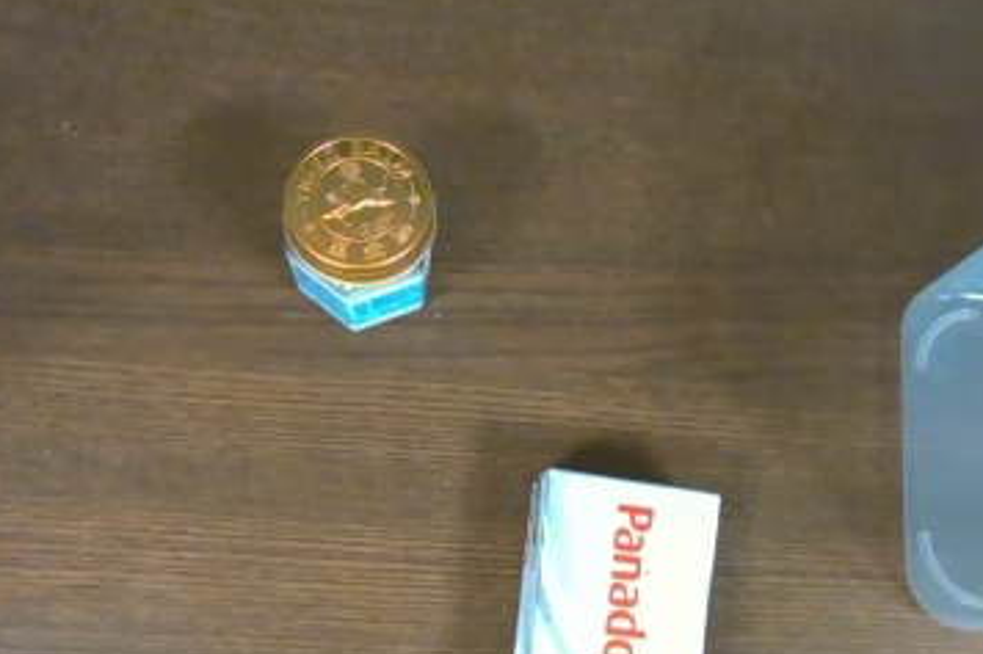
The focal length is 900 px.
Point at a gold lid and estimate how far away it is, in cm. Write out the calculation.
Position in the image: (360, 205)
Edge pixels: (285, 209), (432, 209)
Size in pixels = 432 - 285 = 147 px
Physical size: about 3.8 cm
Depth = focal length * physical size / size in pixels = 900 * 3.8 / 147 = 23.3 cm
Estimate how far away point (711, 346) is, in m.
0.296
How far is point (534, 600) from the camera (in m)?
0.247
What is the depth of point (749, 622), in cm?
27.8
